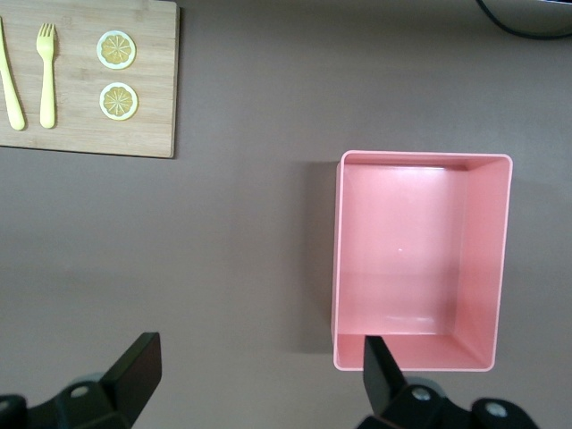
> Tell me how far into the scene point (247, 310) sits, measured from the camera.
0.606 m
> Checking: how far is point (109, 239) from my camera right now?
0.587 m
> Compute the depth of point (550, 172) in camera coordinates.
0.587 m
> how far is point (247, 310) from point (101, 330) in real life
0.259 m
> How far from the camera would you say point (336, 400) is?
0.628 m
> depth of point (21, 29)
0.534 m
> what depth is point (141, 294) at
0.599 m
